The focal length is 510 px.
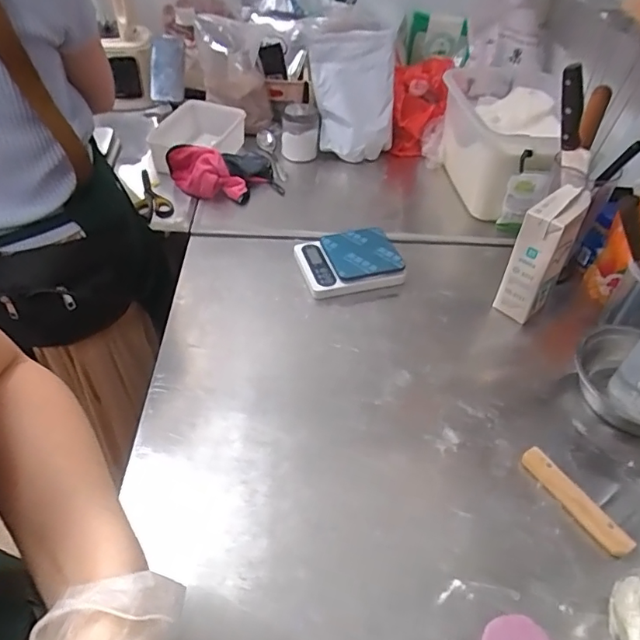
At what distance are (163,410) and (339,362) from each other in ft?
0.859

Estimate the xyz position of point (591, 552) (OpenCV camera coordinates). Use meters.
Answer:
(0.316, 0.271, 0.594)

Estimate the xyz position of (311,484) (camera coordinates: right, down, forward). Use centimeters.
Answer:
(-1.1, 20.4, 63.4)

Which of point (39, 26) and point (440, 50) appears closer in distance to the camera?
point (39, 26)

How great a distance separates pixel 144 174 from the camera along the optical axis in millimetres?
1114

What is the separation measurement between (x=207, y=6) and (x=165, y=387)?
1039 millimetres

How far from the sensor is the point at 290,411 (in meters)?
0.717

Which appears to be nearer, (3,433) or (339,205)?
(3,433)

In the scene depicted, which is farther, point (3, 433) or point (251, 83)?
point (251, 83)

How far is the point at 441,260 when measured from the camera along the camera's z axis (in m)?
1.034

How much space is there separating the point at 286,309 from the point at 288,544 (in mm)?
384

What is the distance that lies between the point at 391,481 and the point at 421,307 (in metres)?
0.336

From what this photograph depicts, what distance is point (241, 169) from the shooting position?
1100 mm

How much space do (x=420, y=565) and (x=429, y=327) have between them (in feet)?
1.251

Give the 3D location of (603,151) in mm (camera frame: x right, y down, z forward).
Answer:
(432, -257, 779)

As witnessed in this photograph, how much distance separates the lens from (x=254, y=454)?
0.660 meters

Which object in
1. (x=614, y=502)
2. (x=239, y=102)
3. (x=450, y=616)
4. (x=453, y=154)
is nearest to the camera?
(x=450, y=616)

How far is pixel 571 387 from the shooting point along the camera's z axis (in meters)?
0.806

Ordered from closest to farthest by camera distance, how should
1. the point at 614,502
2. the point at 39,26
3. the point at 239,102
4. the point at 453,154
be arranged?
1. the point at 39,26
2. the point at 614,502
3. the point at 453,154
4. the point at 239,102

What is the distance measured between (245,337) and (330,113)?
24.72 inches

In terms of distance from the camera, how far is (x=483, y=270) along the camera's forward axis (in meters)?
1.028

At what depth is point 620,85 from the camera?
0.741m

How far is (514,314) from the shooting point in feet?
2.758
